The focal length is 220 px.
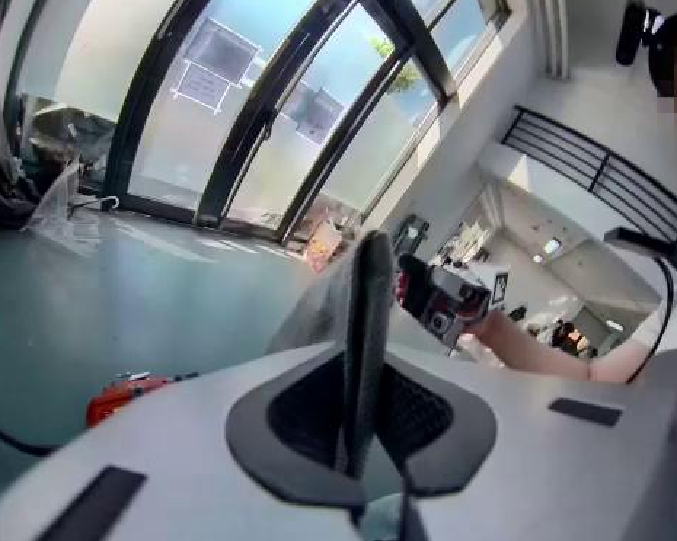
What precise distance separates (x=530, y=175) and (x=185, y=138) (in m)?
3.803

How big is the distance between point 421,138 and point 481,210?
3.027m

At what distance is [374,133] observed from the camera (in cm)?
195.2

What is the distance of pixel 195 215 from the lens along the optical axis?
1650 millimetres

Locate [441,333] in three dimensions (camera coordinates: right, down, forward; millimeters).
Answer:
(154, 99, 312)

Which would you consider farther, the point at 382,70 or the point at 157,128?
the point at 382,70

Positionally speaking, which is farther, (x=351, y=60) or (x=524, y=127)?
(x=524, y=127)

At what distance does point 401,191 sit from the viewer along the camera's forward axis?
2409 mm

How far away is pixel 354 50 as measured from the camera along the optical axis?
1246mm

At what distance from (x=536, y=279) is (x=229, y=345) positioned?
7234 millimetres

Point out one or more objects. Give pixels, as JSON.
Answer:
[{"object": "vacuum", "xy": [131, 397]}, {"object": "bag", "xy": [367, 322]}]

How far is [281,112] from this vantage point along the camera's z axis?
1.414 m

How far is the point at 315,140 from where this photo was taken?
172.2 centimetres

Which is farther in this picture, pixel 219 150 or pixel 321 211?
pixel 321 211

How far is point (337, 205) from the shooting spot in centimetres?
244.1

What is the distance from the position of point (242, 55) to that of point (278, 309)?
5.993 ft

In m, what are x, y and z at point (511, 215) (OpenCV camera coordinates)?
(4.118, -1.181, 4.247)

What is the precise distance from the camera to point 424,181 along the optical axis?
2406mm
